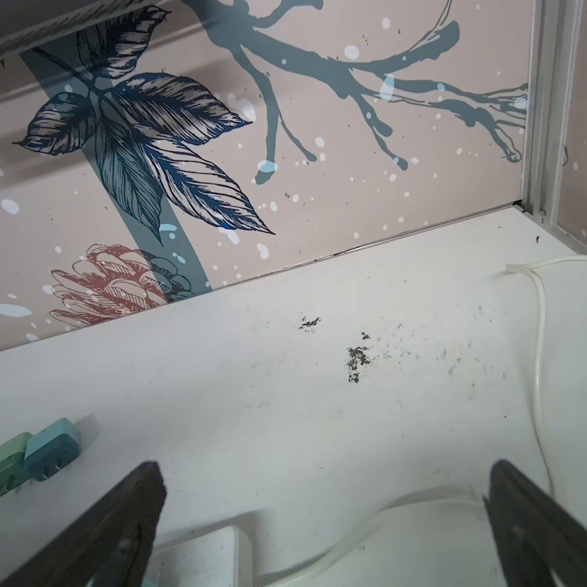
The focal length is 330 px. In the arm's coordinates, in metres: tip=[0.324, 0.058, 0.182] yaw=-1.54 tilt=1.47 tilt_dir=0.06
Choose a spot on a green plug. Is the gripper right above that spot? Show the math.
Green plug: at (5, 473)
Going straight down, the gripper lands: below the picture
Gap right in the picture ≈ -0.374 m
Gap up in the picture ≈ 0.138 m
Picture right, in the arm's axes = (cos(yaw), sin(yaw)) = (cos(-1.54), sin(-1.54)) = (0.031, -1.000)
Picture up, in the arm's axes = (-sin(yaw), cos(yaw)) = (1.000, 0.031)
Move = gap right · picture right + gap up · picture up = -0.374 · (0.031, -1.000) + 0.138 · (1.000, 0.031) = (0.126, 0.378) m
Target = tip + move = (0.324, 0.058) + (0.126, 0.378) = (0.450, 0.436) m
Length of the move = √(0.126² + 0.378²) = 0.398 m
Lined up (within 0.02 m)? 0.398 ≥ 0.02, so no
